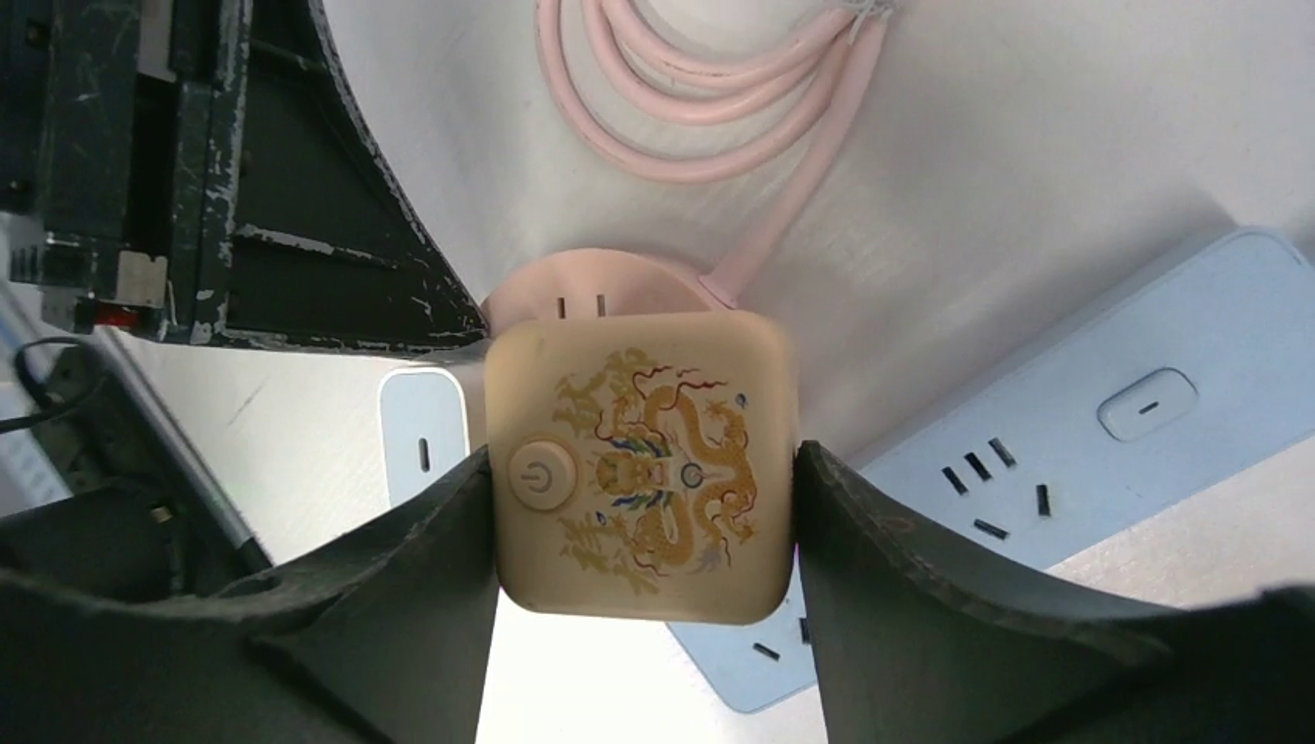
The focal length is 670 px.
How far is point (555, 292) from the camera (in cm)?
19.5
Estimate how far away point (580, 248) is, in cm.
19.4
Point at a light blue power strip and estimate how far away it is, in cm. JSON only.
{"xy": [1117, 419], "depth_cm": 14.5}
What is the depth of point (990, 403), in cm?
15.5
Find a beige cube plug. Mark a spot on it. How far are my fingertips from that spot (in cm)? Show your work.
Where the fingertips would meet: at (648, 448), depth: about 14.9 cm
Beige cube plug: at (644, 465), depth: about 11.4 cm
Ahead = object depth - fingertip depth = 11.4 - 14.9 = -3.5 cm
Right of the fingertips: about 0.0 cm
Down from the fingertips: about -0.1 cm
Distance = sqrt(ahead^2 + right^2 + down^2) = sqrt((-3.5)^2 + 0.0^2 + (-0.1)^2) = 3.5 cm
